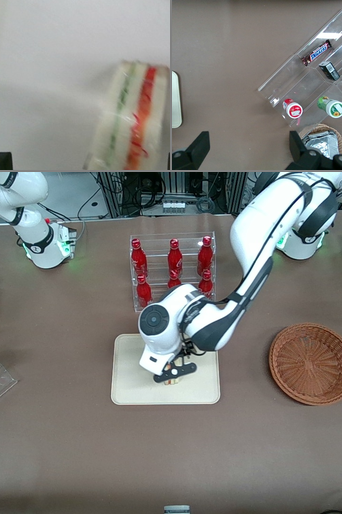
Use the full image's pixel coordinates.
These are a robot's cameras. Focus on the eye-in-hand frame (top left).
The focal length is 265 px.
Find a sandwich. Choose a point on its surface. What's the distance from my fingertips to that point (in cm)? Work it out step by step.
Where the fingertips would meet: at (92, 156), depth: about 16.3 cm
Sandwich: at (130, 137), depth: about 20.5 cm
Forward = object depth - fingertip depth = 20.5 - 16.3 = 4.2 cm
Right of the fingertips: about 2.7 cm
Down from the fingertips: about -0.2 cm
Total distance = sqrt(forward^2 + right^2 + down^2) = sqrt(4.2^2 + 2.7^2 + (-0.2)^2) = 5.0 cm
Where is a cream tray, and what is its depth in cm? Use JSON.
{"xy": [48, 41], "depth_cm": 26.1}
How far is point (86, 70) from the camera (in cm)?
26.3
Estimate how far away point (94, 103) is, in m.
0.269
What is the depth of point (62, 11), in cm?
25.3
